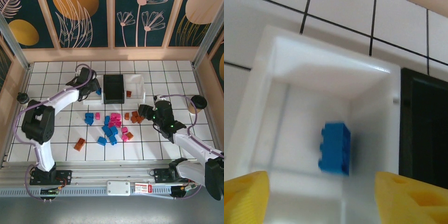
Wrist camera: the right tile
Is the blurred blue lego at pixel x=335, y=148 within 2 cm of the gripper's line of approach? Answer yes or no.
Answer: No.
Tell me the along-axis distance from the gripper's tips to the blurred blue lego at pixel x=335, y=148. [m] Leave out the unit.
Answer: 0.071
